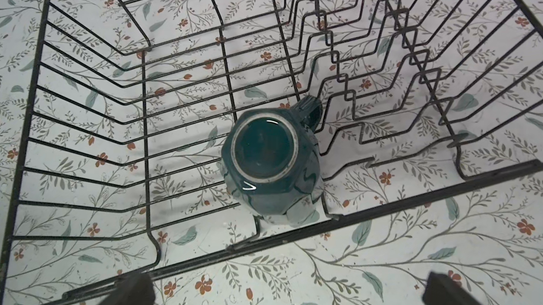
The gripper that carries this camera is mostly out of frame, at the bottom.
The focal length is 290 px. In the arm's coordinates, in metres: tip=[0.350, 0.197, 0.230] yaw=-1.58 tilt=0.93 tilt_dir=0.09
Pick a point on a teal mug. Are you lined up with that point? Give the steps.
Teal mug: at (269, 163)
Where the gripper would land if lowered vertically: (318, 281)
Gap right in the picture ≈ -0.023 m
Gap up in the picture ≈ 0.067 m
Picture right, in the arm's axes = (cos(yaw), sin(yaw)) = (cos(-1.58), sin(-1.58)) = (-0.009, -1.000)
Picture up, in the arm's axes = (-sin(yaw), cos(yaw)) = (1.000, -0.009)
Move = gap right * picture right + gap up * picture up = -0.023 * (-0.009, -1.000) + 0.067 * (1.000, -0.009) = (0.067, 0.022) m
Target = tip + move = (0.350, 0.197) + (0.067, 0.022) = (0.417, 0.219) m
Length of the move = sqrt(0.067^2 + 0.022^2) = 0.071 m
Lined up (within 0.02 m)? 0.071 >= 0.02, so no
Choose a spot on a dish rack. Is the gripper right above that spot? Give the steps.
Dish rack: at (407, 34)
Where the gripper would land if lowered vertically: (318, 281)
Gap right in the picture ≈ 0.134 m
Gap up in the picture ≈ 0.275 m
Picture right, in the arm's axes = (cos(yaw), sin(yaw)) = (cos(-1.58), sin(-1.58)) = (-0.009, -1.000)
Picture up, in the arm's axes = (-sin(yaw), cos(yaw)) = (1.000, -0.009)
Move = gap right * picture right + gap up * picture up = 0.134 * (-0.009, -1.000) + 0.275 * (1.000, -0.009) = (0.274, -0.136) m
Target = tip + move = (0.350, 0.197) + (0.274, -0.136) = (0.624, 0.061) m
Length of the move = sqrt(0.274^2 + (-0.136)^2) = 0.306 m
Lined up (within 0.02 m)? 0.306 >= 0.02, so no
